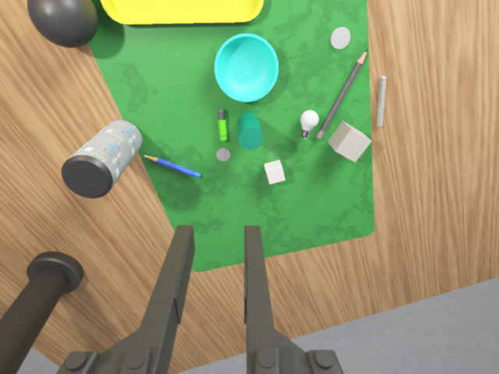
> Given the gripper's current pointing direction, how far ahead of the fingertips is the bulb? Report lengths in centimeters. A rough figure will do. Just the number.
30
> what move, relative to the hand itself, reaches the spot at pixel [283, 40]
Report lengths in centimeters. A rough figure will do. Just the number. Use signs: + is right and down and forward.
6, -5, 32
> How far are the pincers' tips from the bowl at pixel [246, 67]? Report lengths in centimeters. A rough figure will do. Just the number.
32
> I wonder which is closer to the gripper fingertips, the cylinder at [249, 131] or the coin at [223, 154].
cylinder
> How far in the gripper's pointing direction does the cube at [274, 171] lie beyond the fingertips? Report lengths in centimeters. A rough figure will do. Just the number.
30
